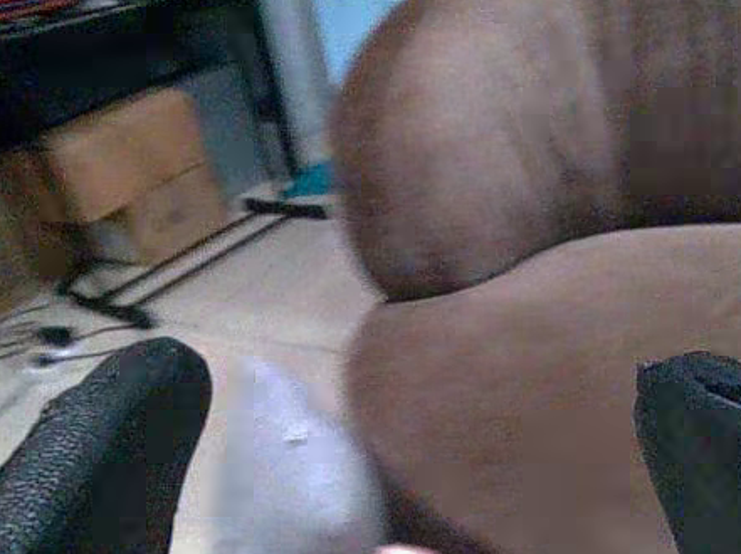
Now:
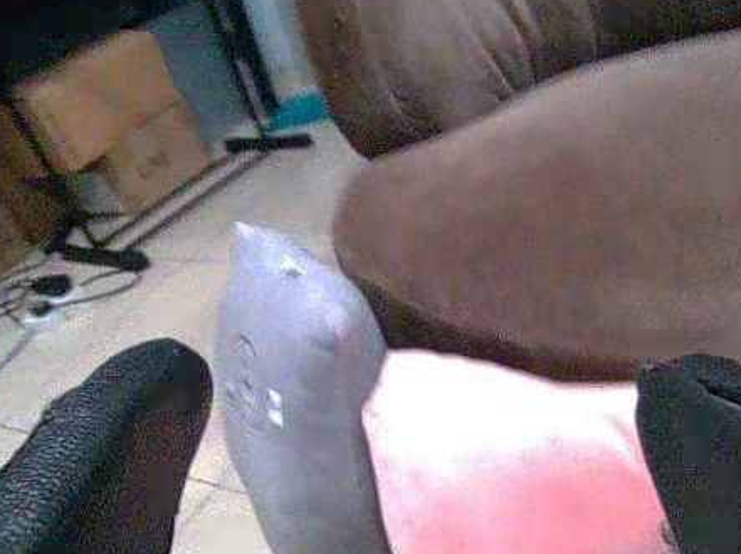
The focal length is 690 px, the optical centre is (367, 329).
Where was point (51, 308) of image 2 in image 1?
[51, 361]
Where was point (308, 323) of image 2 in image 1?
[308, 507]
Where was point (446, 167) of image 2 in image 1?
[457, 343]
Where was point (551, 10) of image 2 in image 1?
[574, 182]
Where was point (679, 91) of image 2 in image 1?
[688, 304]
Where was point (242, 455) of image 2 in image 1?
out of view
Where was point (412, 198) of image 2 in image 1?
[421, 373]
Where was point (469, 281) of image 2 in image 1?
[468, 484]
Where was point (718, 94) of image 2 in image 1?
[725, 319]
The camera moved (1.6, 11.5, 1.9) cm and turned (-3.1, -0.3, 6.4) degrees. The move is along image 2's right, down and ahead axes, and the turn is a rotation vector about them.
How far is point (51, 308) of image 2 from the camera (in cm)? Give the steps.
Same point in image 1: (51, 361)
Lens distortion: small
With the camera's turn undone = (51, 361) rotated by (3.1, 0.3, -6.4) degrees = (60, 358)
Shift in y = 358 - 308 = 50 px
Pixels from centre = 358 - 329 = 29 px
Depth = (focal length * move down - pixels from centre * move ahead) / shift = (690 * 11.5 - 29 * 1.9) / 50 = (7935 - 55.1) / 50 = 7879.9 / 50 = 157.6 cm
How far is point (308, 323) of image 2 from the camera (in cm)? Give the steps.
Same point in image 1: (308, 507)
Lens distortion: small
With the camera's turn undone = (308, 507) rotated by (3.1, 0.3, -6.4) degrees = (330, 473)
Shift in y = 473 - 323 = 150 px
Pixels from centre = 473 - 329 = 144 px
Depth = (focal length * move down - pixels from centre * move ahead) / shift = (690 * 11.5 - 144 * 1.9) / 150 = (7935 - 273.6) / 150 = 7661.4 / 150 = 51.1 cm
